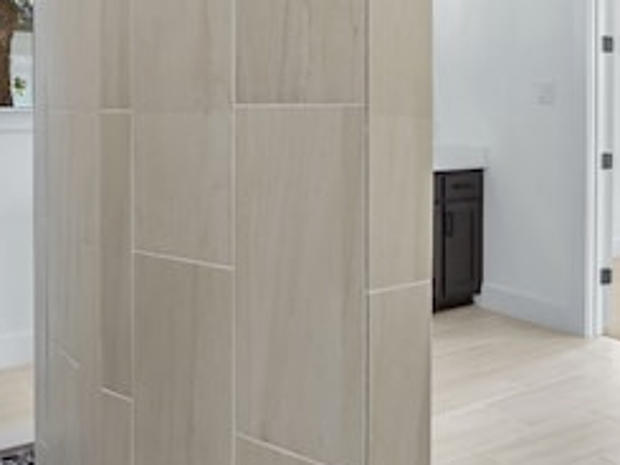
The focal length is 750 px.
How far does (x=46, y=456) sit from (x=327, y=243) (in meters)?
1.28

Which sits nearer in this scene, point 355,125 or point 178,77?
point 355,125

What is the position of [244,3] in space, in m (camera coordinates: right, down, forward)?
(-0.10, -0.37, 1.18)

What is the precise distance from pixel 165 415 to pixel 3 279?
2372 millimetres

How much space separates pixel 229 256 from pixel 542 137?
122 inches

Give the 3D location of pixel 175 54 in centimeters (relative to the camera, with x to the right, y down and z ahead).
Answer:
(-23, -32, 131)

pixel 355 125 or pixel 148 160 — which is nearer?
pixel 355 125

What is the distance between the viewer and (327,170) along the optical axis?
3.69ft

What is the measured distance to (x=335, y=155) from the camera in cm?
111

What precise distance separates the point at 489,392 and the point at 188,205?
7.23 ft

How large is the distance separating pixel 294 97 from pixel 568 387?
249cm

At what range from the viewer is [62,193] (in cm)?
181

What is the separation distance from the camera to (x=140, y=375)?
4.85 ft

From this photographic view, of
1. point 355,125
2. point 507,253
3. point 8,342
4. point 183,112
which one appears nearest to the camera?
point 355,125

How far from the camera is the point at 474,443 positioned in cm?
273

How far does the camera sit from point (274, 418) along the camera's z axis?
1243 mm

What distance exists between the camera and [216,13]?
1228mm

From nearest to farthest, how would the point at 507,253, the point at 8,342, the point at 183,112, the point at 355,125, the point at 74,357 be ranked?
the point at 355,125, the point at 183,112, the point at 74,357, the point at 8,342, the point at 507,253

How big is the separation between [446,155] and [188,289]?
10.9ft

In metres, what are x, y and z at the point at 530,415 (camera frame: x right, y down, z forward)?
(0.86, 0.70, 2.93)

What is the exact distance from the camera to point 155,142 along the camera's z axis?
137cm

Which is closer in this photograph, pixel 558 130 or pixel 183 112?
pixel 183 112

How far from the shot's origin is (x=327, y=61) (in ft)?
3.61
